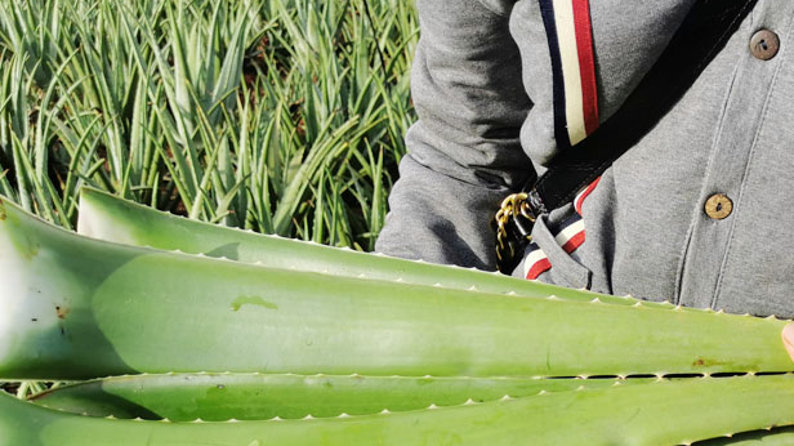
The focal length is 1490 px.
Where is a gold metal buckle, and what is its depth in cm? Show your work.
Location: (509, 219)
Edge pixels: (498, 259), (521, 192)
Size in the image = sqrt((521 - 498)^2 + (259 - 192)^2) = 71 px
Physical size ≈ 4.5 cm
Depth = focal length * physical size / size in the image = 1490 * 4.5 / 71 = 94.4 cm
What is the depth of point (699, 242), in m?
0.798
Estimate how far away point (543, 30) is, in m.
0.815
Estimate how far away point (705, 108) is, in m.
0.789
